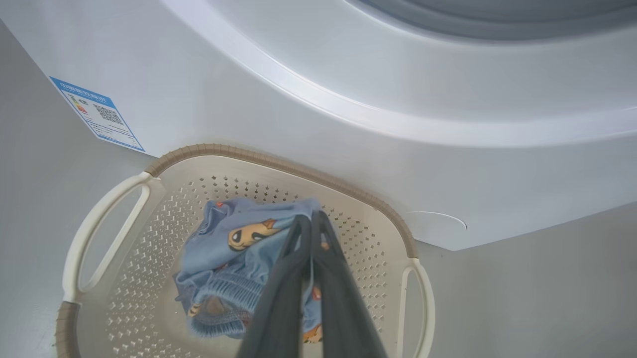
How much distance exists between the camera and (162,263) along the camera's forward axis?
0.28 m

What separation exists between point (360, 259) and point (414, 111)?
214 mm

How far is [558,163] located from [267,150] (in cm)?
27.3

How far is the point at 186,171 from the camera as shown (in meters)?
0.26

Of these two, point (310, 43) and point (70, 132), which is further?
point (70, 132)

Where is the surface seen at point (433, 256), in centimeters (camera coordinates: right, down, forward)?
(20.7, 15.2, 42.6)

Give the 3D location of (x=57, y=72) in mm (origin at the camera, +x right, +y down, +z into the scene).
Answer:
(-259, -100, 227)

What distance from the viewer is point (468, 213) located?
11.94 inches

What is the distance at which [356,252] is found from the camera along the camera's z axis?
33.9 cm

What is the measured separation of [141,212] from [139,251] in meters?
0.04

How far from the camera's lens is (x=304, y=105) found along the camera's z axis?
204 mm

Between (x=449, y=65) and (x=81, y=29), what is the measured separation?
11.06 inches

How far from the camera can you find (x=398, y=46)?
0.17m

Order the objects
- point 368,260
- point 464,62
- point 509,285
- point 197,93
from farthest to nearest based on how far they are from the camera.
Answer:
point 509,285 → point 368,260 → point 197,93 → point 464,62

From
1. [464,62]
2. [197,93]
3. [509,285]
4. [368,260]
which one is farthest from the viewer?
[509,285]

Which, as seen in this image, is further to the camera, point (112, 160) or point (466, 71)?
point (112, 160)

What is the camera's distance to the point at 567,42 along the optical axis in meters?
0.14

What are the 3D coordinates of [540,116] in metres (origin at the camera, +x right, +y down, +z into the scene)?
(0.175, -0.043, 0.181)

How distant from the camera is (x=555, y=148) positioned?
186mm

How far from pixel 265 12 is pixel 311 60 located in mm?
45

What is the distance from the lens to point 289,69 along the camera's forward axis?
19.3 cm

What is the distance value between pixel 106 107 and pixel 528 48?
0.39 m
